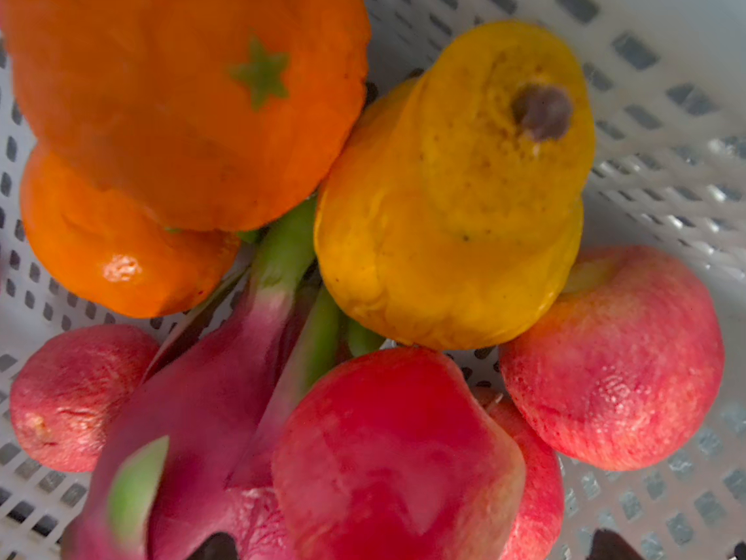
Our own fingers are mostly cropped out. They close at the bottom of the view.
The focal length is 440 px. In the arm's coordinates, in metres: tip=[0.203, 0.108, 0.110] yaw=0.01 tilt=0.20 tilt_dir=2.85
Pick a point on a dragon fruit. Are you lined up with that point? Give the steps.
Dragon fruit: at (199, 456)
Spot straight below the gripper: (407, 556)
Gap right in the picture ≈ -0.063 m
Gap up in the picture ≈ 0.000 m
Picture right, in the arm's axes = (cos(yaw), sin(yaw)) = (cos(0.01), sin(0.01)) = (1.000, 0.010)
Picture up, in the arm's axes = (-sin(yaw), cos(yaw)) = (-0.010, 1.000)
Move = gap right × picture right + gap up × picture up = -0.063 × (1.000, 0.010) + 0.000 × (-0.010, 1.000) = (-0.063, -0.001) m
Goal = tip + move = (0.203, 0.108) + (-0.063, -0.001) = (0.140, 0.107) m
Distance to move = √((-0.063)² + (-0.001)²) = 0.063 m
Lined up (within 0.02 m)? 0.063 ≥ 0.02, so no
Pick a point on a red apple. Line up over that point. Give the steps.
Red apple: at (390, 485)
Spot straight below the gripper: (407, 556)
Gap right in the picture ≈ -0.004 m
Gap up in the picture ≈ 0.019 m
Picture right, in the arm's axes = (cos(yaw), sin(yaw)) = (cos(0.01), sin(0.01)) = (1.000, 0.010)
Picture up, in the arm's axes = (-sin(yaw), cos(yaw)) = (-0.010, 1.000)
Move = gap right × picture right + gap up × picture up = -0.004 × (1.000, 0.010) + 0.019 × (-0.010, 1.000) = (-0.004, 0.019) m
Goal = tip + move = (0.203, 0.108) + (-0.004, 0.019) = (0.199, 0.127) m
Distance to move = √((-0.004)² + 0.019²) = 0.019 m
Lined up before the move (within 0.02 m)? 0.019 < 0.02, so yes
